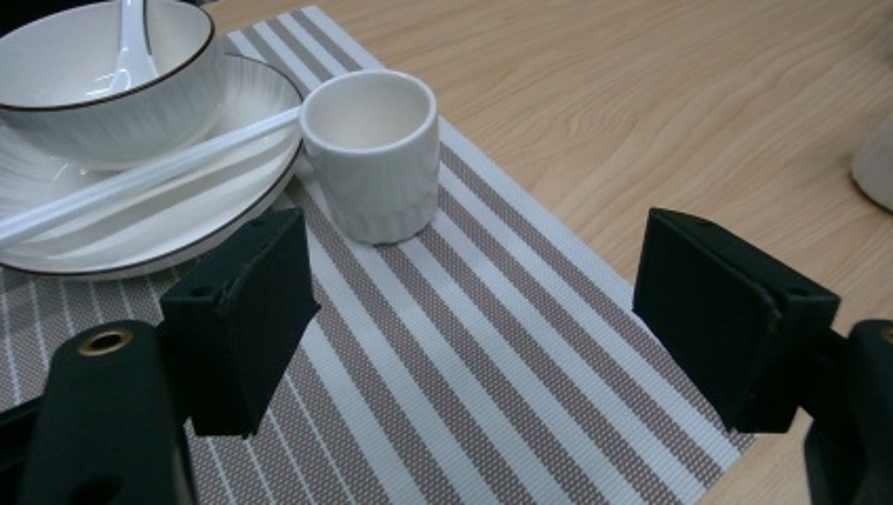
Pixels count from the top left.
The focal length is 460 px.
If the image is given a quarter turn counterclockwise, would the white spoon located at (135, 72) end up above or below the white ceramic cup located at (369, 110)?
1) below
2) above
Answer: 1
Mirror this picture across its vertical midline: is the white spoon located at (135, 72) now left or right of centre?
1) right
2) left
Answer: 1
